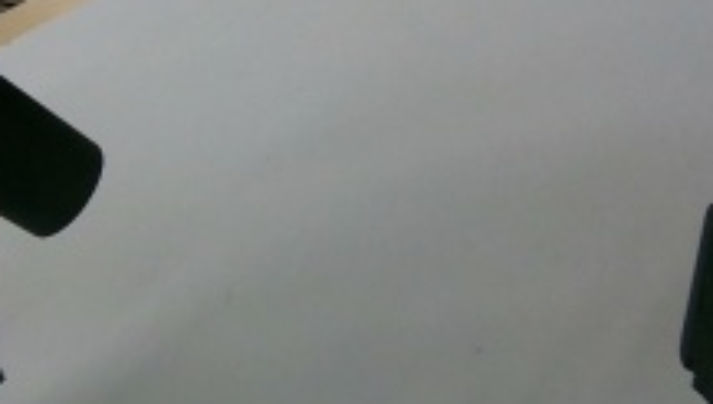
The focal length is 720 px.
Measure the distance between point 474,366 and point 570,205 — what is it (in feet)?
0.29

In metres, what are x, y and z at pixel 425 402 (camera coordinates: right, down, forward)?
(0.021, 0.062, 0.228)

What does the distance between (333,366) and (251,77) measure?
0.20 metres

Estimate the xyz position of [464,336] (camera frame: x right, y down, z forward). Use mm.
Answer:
(35, 45, 246)

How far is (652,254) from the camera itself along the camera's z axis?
271mm

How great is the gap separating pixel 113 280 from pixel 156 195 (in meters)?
0.05

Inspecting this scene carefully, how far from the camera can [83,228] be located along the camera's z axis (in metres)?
0.30

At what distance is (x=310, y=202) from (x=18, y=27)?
0.32 m

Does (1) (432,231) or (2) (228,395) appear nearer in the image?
(2) (228,395)

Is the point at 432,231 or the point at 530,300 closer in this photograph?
the point at 530,300

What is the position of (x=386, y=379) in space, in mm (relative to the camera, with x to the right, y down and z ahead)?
(9, 57, 235)

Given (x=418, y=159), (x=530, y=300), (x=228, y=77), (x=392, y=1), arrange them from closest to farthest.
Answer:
1. (x=530, y=300)
2. (x=418, y=159)
3. (x=228, y=77)
4. (x=392, y=1)

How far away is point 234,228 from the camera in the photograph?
29.2 cm

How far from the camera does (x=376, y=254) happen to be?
277 millimetres

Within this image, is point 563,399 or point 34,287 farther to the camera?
point 34,287

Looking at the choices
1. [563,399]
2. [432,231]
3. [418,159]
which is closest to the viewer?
[563,399]

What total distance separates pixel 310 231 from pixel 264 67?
0.14 metres

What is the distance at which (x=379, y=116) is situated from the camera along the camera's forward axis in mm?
346

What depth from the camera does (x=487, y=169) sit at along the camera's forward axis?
0.31m

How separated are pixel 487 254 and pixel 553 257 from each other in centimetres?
2.3

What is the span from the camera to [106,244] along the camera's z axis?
0.29 m

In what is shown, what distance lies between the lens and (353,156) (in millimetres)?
324

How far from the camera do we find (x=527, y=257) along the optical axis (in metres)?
0.27
